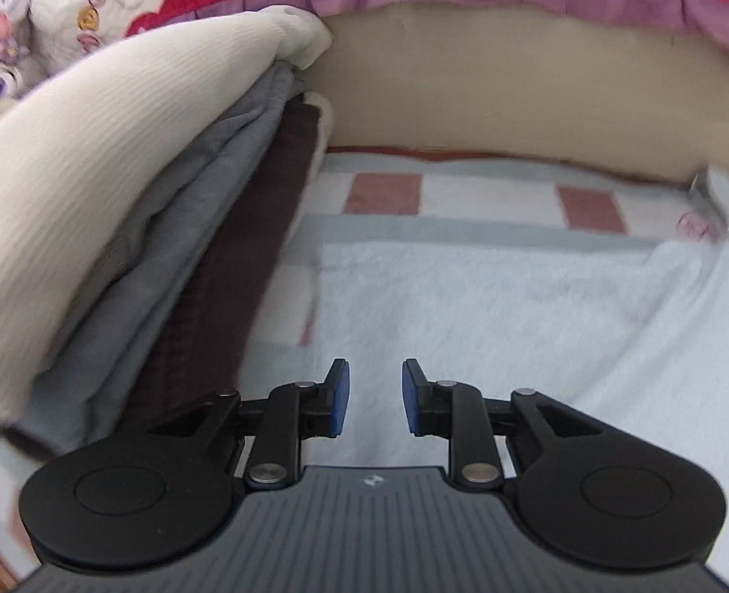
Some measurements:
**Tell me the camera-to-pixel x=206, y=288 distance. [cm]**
18.9 cm

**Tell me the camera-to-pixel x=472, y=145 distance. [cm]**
34.0 cm

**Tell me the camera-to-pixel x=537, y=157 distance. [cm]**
33.1 cm

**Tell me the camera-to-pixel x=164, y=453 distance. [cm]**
6.2 cm

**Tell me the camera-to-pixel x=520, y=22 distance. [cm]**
21.9 cm

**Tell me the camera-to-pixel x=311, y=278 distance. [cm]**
28.7 cm

